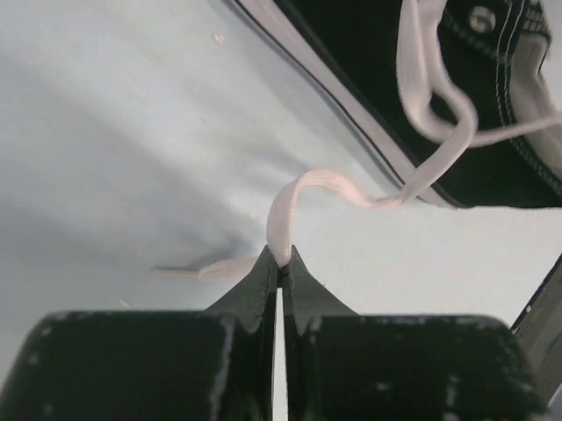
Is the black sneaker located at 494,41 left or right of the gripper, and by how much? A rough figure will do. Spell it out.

seventy-seven millimetres to the right

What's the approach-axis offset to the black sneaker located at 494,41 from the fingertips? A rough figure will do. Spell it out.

forty-two millimetres

